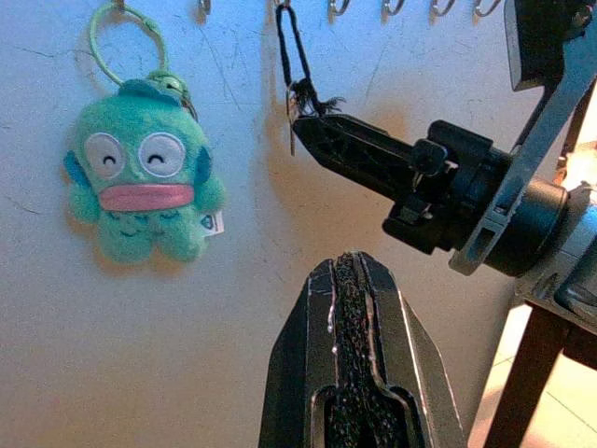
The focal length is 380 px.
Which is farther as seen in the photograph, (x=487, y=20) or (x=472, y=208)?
(x=487, y=20)

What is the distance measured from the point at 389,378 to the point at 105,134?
171 mm

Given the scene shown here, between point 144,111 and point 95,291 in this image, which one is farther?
point 95,291

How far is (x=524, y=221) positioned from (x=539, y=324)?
35.1 centimetres

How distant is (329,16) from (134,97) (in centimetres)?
12.3

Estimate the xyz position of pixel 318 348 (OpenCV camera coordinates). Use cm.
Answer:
(0.4, 2.3, 7.2)

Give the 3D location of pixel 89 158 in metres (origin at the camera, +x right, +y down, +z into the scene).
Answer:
(-0.101, -0.032, 0.184)

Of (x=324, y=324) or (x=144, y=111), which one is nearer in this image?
(x=324, y=324)

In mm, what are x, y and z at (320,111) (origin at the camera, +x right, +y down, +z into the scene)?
(12, -63, 215)

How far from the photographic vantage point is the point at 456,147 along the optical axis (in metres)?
0.161

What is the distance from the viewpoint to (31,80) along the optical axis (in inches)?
7.51

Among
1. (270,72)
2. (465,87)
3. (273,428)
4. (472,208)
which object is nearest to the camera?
(273,428)

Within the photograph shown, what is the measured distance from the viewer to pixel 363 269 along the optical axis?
9.0 cm

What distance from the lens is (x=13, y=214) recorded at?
209mm

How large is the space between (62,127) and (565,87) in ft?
0.753

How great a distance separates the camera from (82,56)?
19.4 centimetres

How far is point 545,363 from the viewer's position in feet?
1.441

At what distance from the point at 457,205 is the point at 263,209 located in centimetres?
13.5

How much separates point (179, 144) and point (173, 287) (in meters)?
0.110

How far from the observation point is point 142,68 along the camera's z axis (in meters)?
0.203

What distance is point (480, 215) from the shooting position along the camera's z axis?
158mm

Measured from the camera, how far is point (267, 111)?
0.235 m

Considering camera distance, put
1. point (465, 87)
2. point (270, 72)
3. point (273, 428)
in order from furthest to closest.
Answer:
point (465, 87) > point (270, 72) > point (273, 428)
